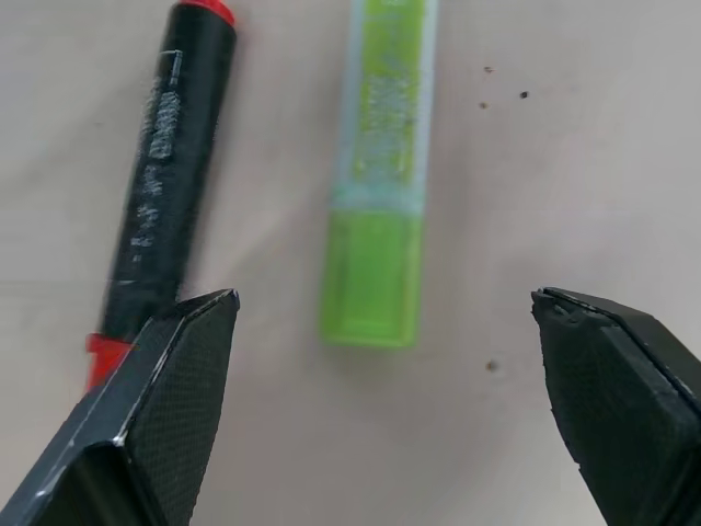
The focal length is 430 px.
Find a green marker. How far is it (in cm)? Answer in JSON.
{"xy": [379, 185], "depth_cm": 11.4}
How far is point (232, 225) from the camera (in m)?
0.122
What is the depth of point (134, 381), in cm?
6.1
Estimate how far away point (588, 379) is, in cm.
7.5
